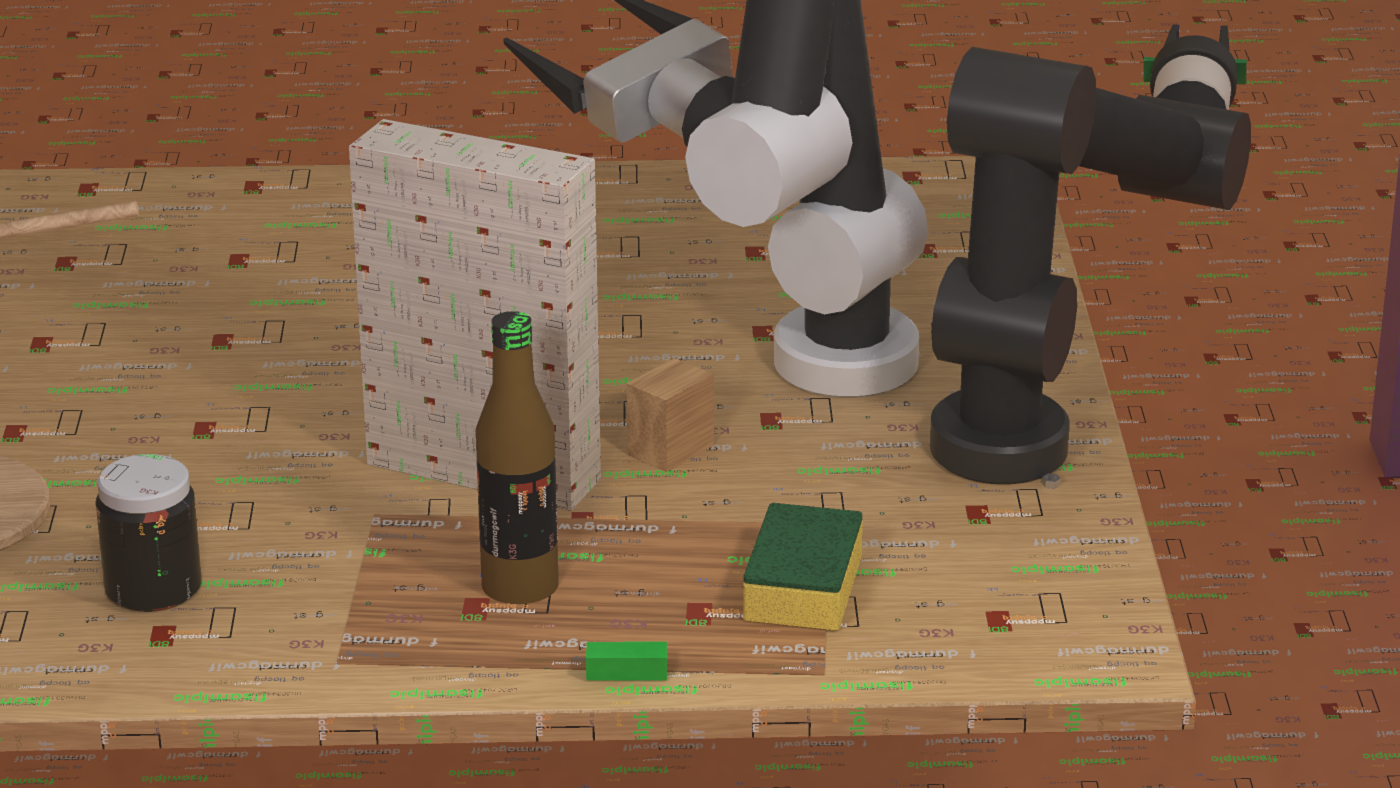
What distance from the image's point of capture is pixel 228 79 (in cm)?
517.8

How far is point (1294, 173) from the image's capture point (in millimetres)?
4873

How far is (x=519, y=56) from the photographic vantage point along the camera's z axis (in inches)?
116.16

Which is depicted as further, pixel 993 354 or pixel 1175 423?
pixel 1175 423

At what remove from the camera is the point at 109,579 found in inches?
102.71

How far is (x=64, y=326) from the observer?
3.030 m

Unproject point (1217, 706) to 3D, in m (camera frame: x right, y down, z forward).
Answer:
(0.561, 0.339, 3.684)

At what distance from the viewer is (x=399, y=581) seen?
104.33 inches

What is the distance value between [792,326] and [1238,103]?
229.0 cm

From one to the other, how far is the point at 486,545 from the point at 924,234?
0.531m

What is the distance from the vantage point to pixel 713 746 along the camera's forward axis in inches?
142.53

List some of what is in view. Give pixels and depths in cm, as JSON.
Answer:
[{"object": "box", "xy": [460, 269], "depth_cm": 268.2}, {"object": "sponge", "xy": [803, 566], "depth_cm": 259.0}]

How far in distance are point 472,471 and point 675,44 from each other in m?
0.415

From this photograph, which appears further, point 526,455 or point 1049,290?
point 1049,290

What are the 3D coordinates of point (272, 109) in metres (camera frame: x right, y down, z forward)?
(-0.639, -0.425, 5.080)

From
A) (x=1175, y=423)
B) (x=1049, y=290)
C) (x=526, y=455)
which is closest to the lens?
(x=526, y=455)

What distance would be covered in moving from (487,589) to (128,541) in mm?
277

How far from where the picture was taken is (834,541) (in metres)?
2.622
